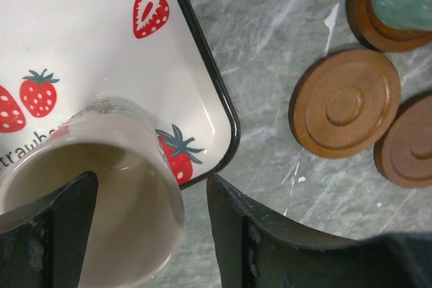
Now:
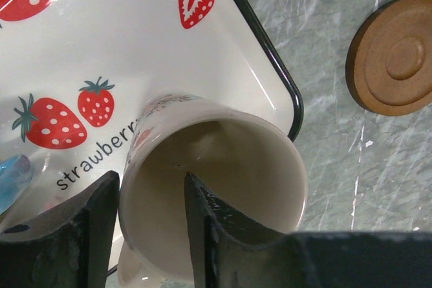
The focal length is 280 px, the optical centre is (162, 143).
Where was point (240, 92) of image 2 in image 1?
[183, 109]
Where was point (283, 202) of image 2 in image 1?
[169, 227]
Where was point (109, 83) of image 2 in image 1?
[54, 77]
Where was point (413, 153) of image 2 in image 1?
[341, 195]
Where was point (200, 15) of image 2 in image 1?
[153, 28]
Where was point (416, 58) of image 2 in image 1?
[355, 108]
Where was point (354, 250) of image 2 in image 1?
on the gripper
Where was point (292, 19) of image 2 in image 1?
[244, 49]
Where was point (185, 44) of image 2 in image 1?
[134, 53]
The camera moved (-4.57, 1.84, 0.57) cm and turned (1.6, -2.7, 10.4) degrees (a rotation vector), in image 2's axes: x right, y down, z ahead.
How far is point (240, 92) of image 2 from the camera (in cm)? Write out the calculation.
Match in image 1: (183, 109)
Lens distortion: small
Without the rotation = (183, 109) rotated by (-1.6, 2.7, -10.4) degrees = (190, 112)
Parallax in x = 190 - 240 = -50 px
Pixels from centre = 190 - 162 = 28 px
Depth = (focal length · move right - pixels from centre · move ahead) / parallax = (280 · (-4.57) - 28 · 0.57) / (-50) = (-1279.6 - 15.96) / (-50) = -1295.56 / (-50) = 25.9 cm
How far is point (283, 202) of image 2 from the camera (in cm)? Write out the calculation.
Match in image 1: (169, 227)
Lens distortion: small
Without the rotation = (169, 227) rotated by (-1.6, 2.7, -10.4) degrees = (198, 232)
Parallax in x = 198 - 283 = -85 px
Pixels from centre = 198 - 162 = 36 px
Depth = (focal length · move right - pixels from centre · move ahead) / parallax = (280 · (-4.57) - 36 · 0.57) / (-85) = (-1279.6 - 20.52) / (-85) = -1300.12 / (-85) = 15.3 cm
